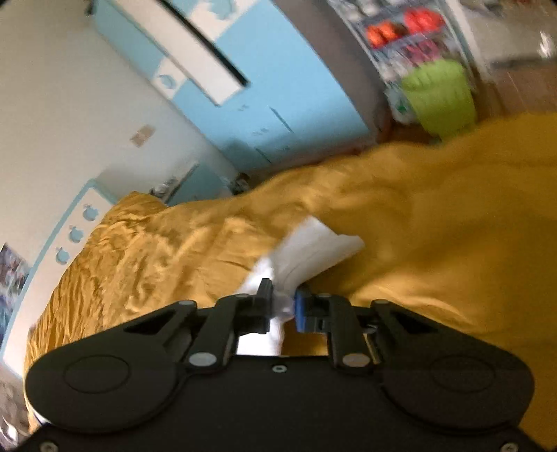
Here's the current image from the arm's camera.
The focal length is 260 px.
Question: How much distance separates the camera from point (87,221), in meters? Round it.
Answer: 1.24 m

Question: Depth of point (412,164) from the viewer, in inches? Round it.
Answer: 7 in

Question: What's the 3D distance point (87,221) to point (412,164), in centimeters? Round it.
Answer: 165 cm

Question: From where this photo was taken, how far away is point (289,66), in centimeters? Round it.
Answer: 102 cm

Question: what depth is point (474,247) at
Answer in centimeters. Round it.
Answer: 11 cm

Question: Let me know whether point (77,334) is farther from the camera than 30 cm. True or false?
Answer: True

